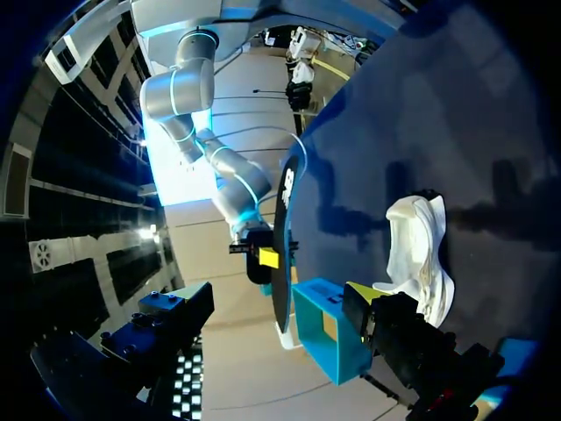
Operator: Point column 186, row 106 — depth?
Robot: I'd estimate 13.0 inches.
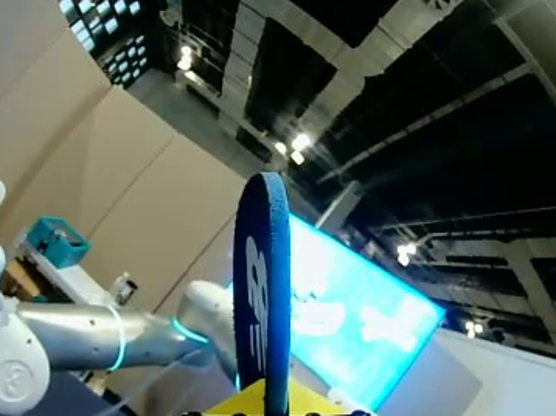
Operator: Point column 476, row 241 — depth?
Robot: I'd estimate 247.7 inches.
